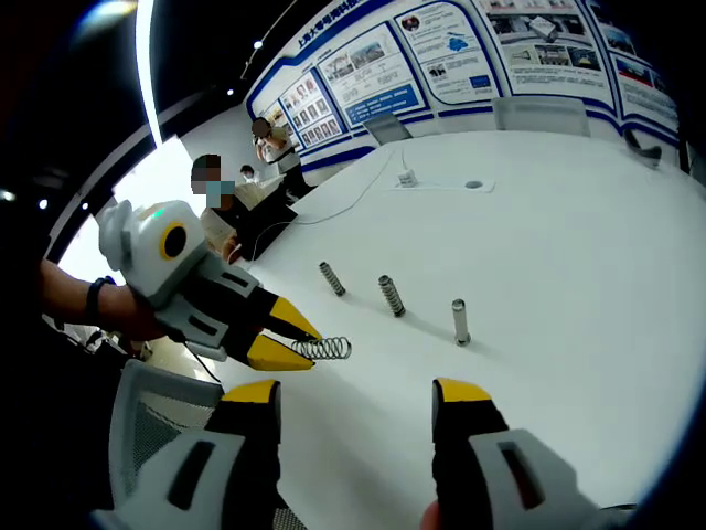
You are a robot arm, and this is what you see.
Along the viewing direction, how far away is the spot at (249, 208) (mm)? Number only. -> 973
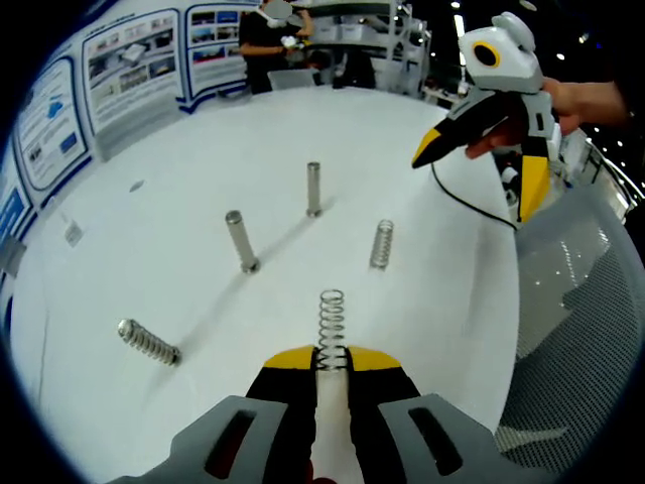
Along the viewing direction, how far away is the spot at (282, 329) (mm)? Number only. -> 142
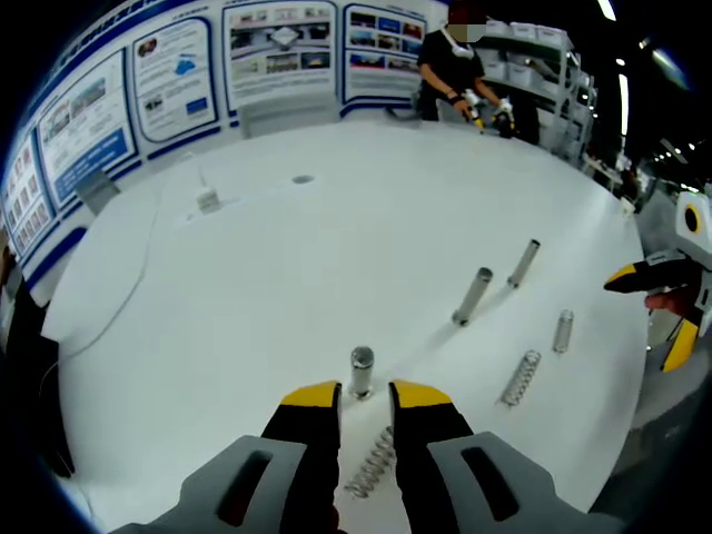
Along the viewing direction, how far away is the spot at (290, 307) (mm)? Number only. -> 198
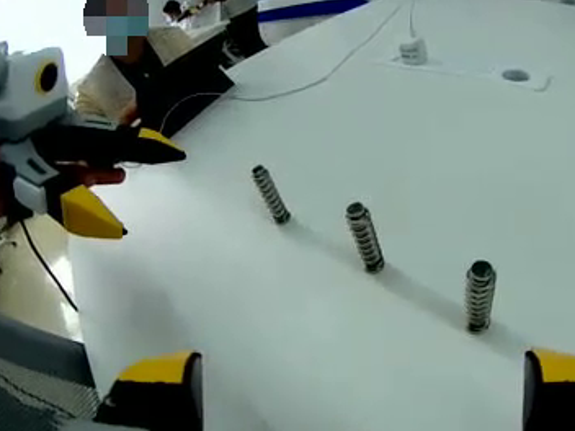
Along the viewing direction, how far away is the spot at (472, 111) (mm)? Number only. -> 333
